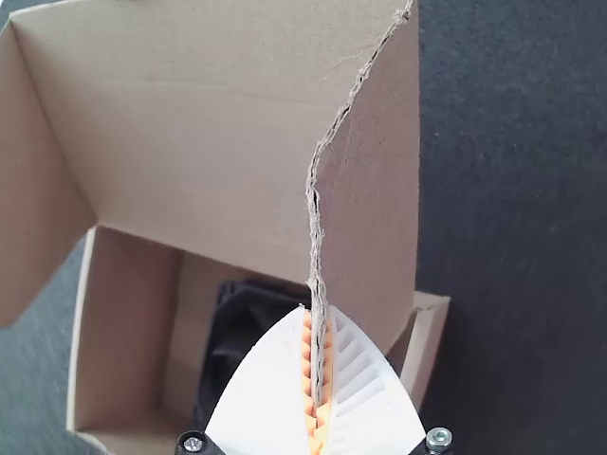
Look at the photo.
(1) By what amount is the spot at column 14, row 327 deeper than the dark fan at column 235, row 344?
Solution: 11.5 centimeters.
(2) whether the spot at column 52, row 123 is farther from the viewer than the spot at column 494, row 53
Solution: No
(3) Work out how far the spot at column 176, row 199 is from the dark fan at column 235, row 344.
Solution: Roughly 10.2 centimeters in a straight line.
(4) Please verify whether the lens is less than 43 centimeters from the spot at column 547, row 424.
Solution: Yes
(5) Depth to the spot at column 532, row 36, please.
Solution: That's 26.6 centimeters.
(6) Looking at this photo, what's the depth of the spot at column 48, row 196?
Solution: Maybe 22.2 centimeters.
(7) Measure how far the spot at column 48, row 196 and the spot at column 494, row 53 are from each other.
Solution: I'd say 25.7 centimeters.
